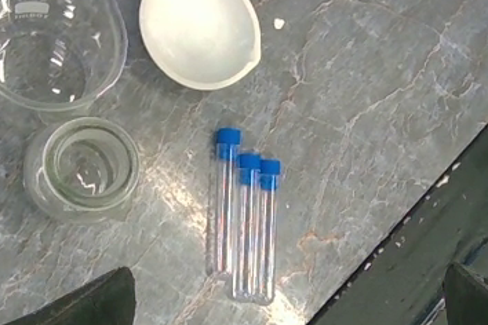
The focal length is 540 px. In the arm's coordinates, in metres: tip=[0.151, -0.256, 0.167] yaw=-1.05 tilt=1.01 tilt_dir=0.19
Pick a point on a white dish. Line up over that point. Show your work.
White dish: pixel (199, 24)
Spot straight below the gripper: (156, 261)
Gap right in the picture ≈ 0.016 m
Gap up in the picture ≈ 0.126 m
Picture right, in the arm's axes = (cos(yaw), sin(yaw)) = (cos(-1.05), sin(-1.05)) = (0.498, -0.867)
Picture up, in the arm's axes = (-sin(yaw), cos(yaw)) = (0.867, 0.498)
Move = gap right * picture right + gap up * picture up = 0.016 * (0.498, -0.867) + 0.126 * (0.867, 0.498) = (0.117, 0.049) m
New position = tip + move = (0.151, -0.256) + (0.117, 0.049) = (0.268, -0.207) m
Distance to move = sqrt(0.117^2 + 0.049^2) = 0.127 m
Lined up to begin with (within 0.02 m)? 0.127 >= 0.02, so no
